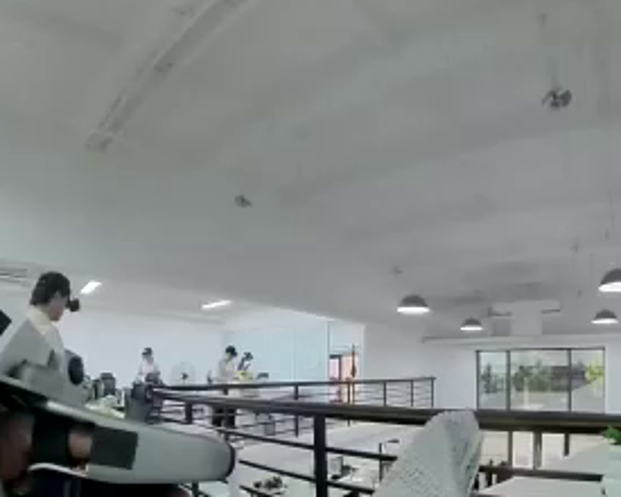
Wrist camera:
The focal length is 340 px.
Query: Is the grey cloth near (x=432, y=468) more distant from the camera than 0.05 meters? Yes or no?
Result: Yes
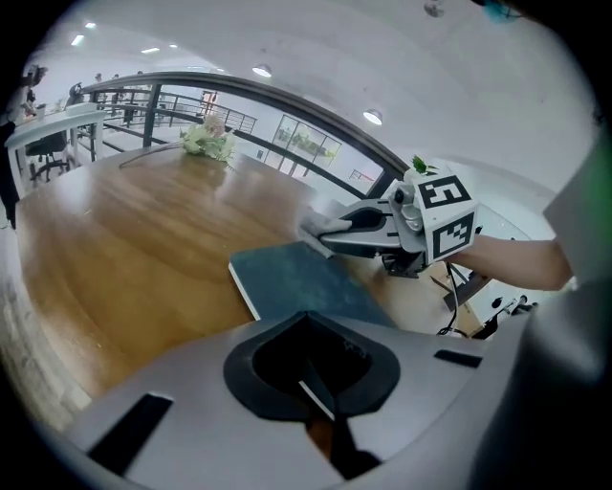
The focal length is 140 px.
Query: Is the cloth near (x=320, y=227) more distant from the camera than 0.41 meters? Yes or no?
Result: No
